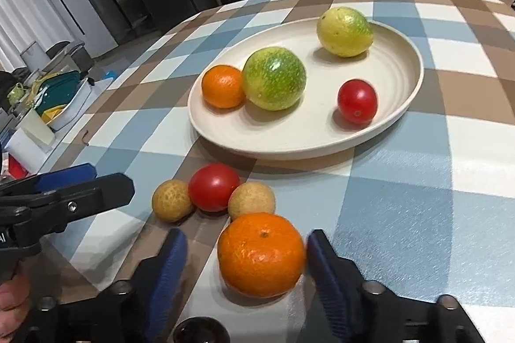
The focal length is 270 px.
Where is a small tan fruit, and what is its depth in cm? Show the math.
Position in the image: (250, 197)
Opposite edges: (228, 203), (274, 195)
Apparent span = √((274 − 228)² + (203 − 195)²) = 47 px
Real span ≈ 2.5 cm
Distance = focal length × real span ÷ apparent span = 270 × 2.5 ÷ 47 = 14.4 cm
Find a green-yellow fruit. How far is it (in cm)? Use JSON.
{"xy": [346, 34], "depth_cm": 19.9}
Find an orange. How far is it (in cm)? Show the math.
Position in the image: (260, 249)
Opposite edges: (217, 255), (305, 255)
Apparent span = 305 − 217 = 88 px
Real span ≈ 3.9 cm
Distance = focal length × real span ÷ apparent span = 270 × 3.9 ÷ 88 = 12.0 cm
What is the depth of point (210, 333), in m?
0.10
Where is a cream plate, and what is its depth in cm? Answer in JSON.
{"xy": [312, 129], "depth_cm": 18.6}
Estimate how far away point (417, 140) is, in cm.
15.1
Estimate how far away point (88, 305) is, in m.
0.07
